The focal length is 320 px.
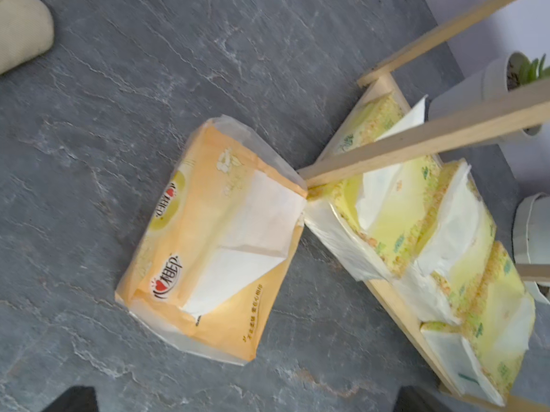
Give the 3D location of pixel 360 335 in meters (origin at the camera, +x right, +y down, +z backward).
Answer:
(0.083, 0.122, -0.323)

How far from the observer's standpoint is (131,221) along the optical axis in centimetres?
21.1

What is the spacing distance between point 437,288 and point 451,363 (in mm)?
96

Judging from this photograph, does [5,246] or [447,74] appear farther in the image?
[447,74]

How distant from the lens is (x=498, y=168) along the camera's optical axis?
1.764 feet

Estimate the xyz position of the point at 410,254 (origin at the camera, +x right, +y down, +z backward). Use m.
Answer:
(0.109, 0.038, -0.273)

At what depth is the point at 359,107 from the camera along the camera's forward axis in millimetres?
315

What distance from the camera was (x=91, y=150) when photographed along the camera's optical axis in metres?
0.201

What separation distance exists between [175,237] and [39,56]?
0.139 meters

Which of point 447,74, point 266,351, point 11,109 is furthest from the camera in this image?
point 447,74

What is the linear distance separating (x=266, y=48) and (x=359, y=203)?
0.160 metres

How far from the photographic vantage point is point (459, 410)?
403mm

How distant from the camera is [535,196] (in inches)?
22.16

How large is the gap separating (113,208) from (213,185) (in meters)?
0.070

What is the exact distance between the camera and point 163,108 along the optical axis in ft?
0.770

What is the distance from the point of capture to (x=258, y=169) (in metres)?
0.231

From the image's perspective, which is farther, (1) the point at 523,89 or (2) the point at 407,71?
(2) the point at 407,71

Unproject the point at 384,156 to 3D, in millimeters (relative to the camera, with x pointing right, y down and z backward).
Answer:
(64, -27, -200)

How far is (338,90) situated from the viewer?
34.8 centimetres

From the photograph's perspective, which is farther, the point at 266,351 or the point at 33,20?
the point at 266,351

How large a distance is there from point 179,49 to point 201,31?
2.8 cm

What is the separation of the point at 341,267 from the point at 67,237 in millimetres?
240

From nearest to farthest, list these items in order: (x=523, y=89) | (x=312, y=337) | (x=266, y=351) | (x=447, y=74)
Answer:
(x=523, y=89) < (x=266, y=351) < (x=312, y=337) < (x=447, y=74)
